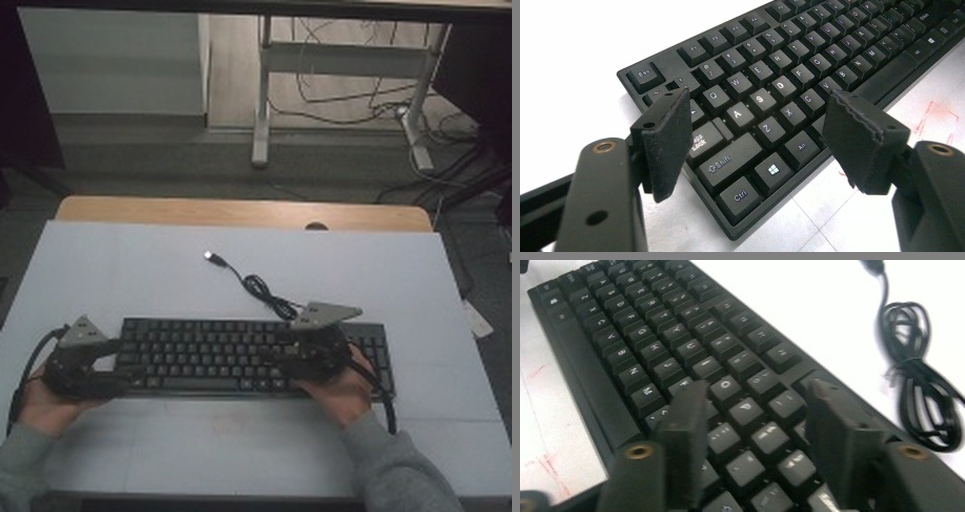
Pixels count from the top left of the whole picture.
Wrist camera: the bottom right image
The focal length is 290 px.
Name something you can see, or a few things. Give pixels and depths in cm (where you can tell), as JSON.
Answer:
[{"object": "keyboard", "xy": [650, 314], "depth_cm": 20.3}, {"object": "coiled cable", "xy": [920, 402]}]

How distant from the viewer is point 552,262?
287 millimetres

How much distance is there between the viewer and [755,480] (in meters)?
0.130

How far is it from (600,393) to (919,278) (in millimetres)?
270

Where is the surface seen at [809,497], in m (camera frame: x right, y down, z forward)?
(0.028, 0.047, 0.123)

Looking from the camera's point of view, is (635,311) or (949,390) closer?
(949,390)

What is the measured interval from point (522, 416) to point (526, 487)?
5.0 cm

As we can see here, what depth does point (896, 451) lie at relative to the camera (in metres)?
0.068

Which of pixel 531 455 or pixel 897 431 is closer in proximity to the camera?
pixel 897 431

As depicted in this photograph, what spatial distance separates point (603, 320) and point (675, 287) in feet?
0.192

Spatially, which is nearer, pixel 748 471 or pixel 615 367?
pixel 748 471

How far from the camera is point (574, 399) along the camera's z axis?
0.168 metres

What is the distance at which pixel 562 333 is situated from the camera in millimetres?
196

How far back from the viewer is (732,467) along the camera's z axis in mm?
133

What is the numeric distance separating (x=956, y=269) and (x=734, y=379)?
0.235m

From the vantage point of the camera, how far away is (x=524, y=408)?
0.589 ft

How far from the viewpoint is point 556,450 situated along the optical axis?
162 mm

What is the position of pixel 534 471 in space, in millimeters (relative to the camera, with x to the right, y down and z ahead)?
(-115, 47, 154)
